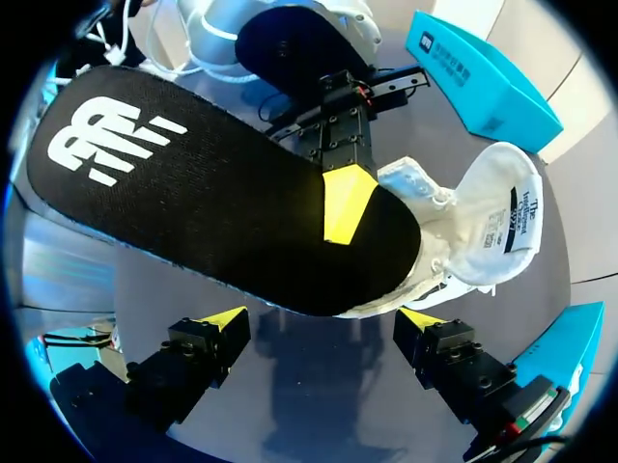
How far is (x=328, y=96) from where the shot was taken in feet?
0.339

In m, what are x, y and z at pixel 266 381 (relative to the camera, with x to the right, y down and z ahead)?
(-0.063, 0.160, 0.178)

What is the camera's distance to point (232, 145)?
0.066m

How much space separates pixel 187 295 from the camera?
19.9cm

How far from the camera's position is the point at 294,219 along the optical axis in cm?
8.6

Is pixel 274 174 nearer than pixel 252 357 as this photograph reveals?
Yes

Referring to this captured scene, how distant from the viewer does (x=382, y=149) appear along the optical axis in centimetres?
24.6

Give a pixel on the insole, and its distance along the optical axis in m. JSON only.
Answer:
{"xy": [194, 193], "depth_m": 0.057}

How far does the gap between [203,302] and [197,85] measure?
1.487ft

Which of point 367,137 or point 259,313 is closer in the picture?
point 367,137

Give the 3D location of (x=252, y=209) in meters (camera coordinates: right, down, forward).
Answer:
(-0.026, -0.010, 0.073)

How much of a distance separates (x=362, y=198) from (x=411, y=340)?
7.3 centimetres

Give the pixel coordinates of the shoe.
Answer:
(454, 232)

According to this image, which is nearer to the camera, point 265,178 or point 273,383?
point 265,178

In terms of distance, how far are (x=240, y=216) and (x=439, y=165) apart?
279 mm

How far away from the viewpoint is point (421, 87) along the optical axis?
29.0 centimetres

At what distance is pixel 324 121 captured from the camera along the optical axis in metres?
0.115

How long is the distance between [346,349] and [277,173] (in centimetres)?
18.6

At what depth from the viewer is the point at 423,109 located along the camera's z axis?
27.1 cm
